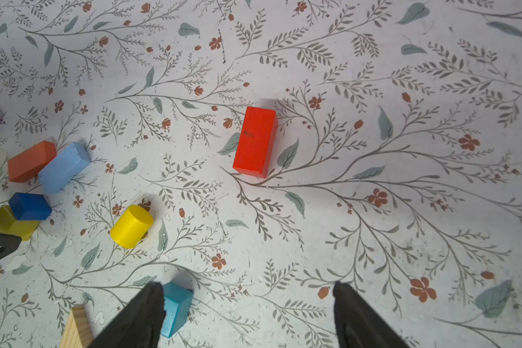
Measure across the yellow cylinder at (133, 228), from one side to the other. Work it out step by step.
Real span: about 2.9 cm
Opposite edges: (119, 218), (143, 235)
Span in pixels = sqrt((143 - 119)^2 + (235 - 218)^2) = 29 px
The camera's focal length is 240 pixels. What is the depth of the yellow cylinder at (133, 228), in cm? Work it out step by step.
Distance from the camera = focal length * real span / span in pixels = 240 * 2.9 / 29 = 24.0 cm
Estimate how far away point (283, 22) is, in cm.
27.6
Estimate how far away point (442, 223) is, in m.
0.20
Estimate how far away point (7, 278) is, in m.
0.29
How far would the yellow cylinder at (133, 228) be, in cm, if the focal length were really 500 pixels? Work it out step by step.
Distance from the camera = focal length * real span / span in pixels = 500 * 2.9 / 29 = 50.0 cm
